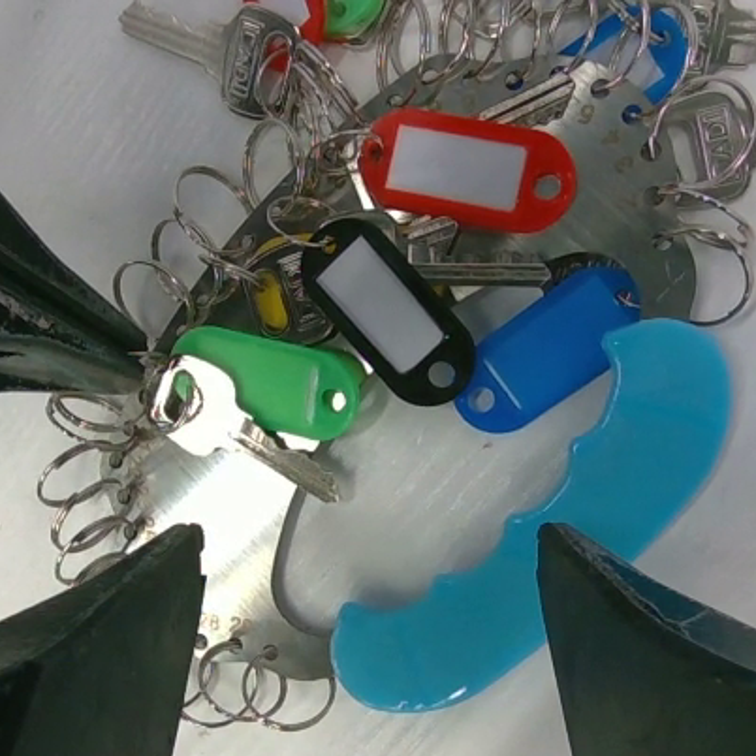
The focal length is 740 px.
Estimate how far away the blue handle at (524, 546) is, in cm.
16.5
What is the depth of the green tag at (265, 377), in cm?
16.9
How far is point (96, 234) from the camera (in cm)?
18.9
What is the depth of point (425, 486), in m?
0.176
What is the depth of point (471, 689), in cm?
16.7
